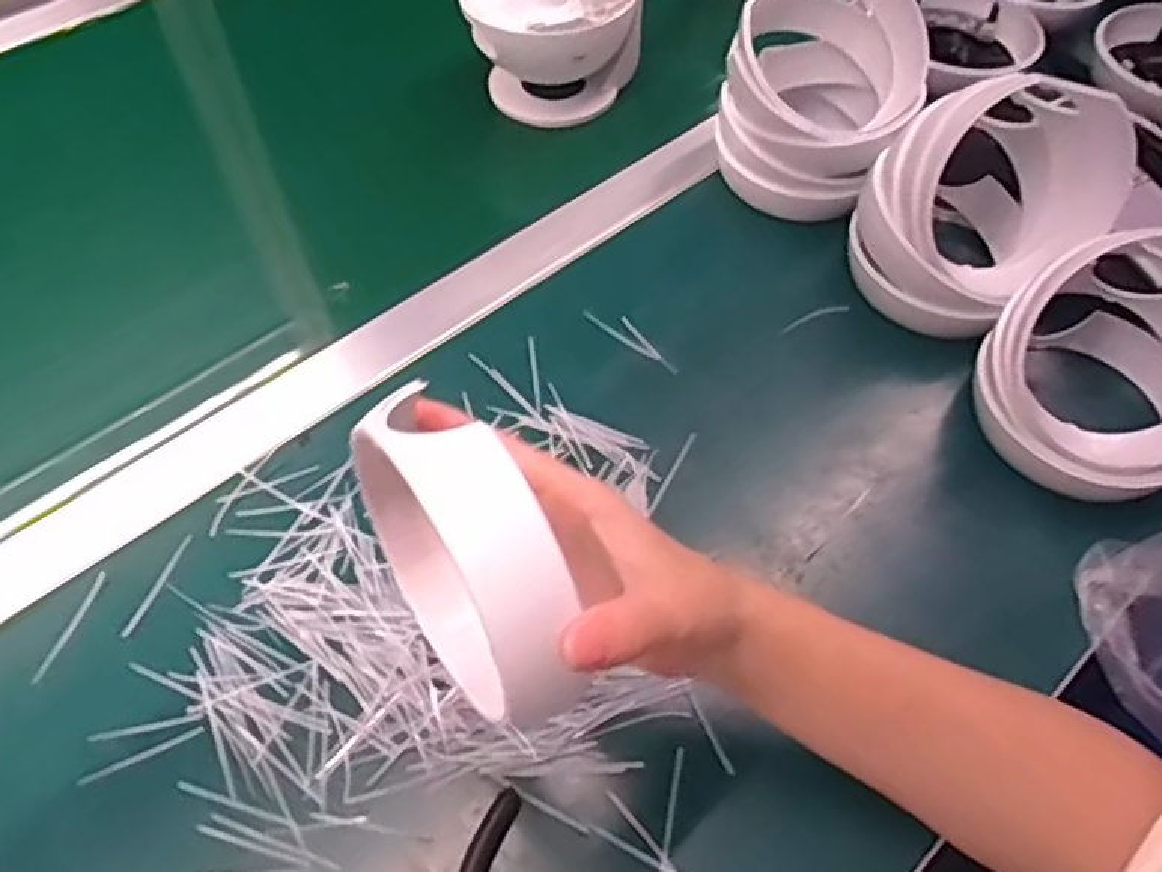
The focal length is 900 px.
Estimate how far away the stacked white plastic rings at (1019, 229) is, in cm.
50.0
